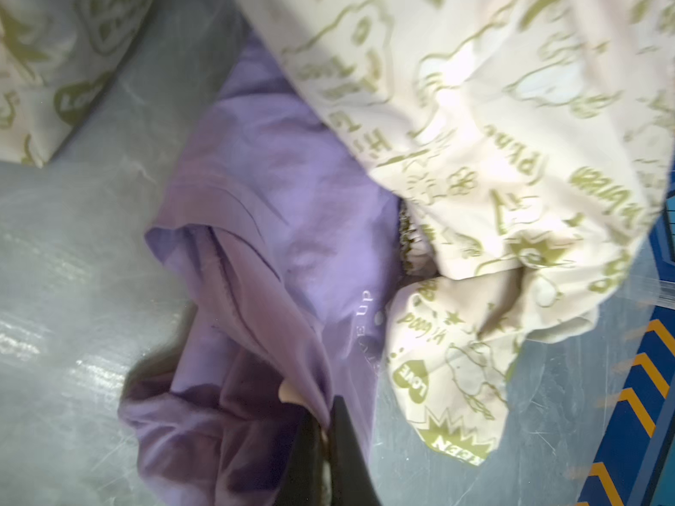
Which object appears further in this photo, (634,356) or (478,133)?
(634,356)

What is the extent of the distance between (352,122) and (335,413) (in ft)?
0.35

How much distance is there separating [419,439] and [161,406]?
248 millimetres

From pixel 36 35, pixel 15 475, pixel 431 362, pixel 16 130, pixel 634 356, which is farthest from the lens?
pixel 634 356

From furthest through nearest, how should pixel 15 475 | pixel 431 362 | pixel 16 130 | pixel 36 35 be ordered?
1. pixel 431 362
2. pixel 15 475
3. pixel 16 130
4. pixel 36 35

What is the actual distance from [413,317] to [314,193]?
0.318 ft

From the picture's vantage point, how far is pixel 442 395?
0.21 meters

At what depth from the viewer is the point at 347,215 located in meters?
0.16

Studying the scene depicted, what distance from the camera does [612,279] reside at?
182mm

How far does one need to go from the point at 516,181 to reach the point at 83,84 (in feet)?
0.65

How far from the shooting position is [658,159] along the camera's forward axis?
0.639 feet

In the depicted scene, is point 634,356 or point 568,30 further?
point 634,356

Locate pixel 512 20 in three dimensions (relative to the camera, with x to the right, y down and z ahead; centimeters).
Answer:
(6.3, -7.8, 10.5)

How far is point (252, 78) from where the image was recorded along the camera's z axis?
5.55 inches

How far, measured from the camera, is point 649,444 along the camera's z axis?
0.62 meters

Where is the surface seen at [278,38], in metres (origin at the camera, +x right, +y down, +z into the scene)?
(-0.021, -0.070, 0.099)

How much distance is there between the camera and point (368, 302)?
0.694 feet

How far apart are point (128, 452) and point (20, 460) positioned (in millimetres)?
44

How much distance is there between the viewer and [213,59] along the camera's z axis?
14.9 cm

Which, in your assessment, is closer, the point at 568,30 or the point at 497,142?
the point at 568,30

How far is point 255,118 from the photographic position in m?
0.14

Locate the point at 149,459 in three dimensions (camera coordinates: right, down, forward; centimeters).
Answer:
(-9.4, 9.6, 14.1)

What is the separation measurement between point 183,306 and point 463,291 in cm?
16.9
